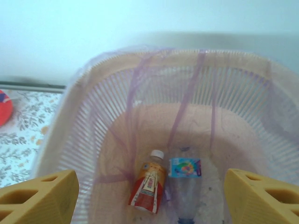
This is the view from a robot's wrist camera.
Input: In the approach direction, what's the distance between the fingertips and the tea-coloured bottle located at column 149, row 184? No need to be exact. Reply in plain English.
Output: 8 in forward.
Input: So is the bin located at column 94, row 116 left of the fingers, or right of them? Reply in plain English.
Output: I'd say left.
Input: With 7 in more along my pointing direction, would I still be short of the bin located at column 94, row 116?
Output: no
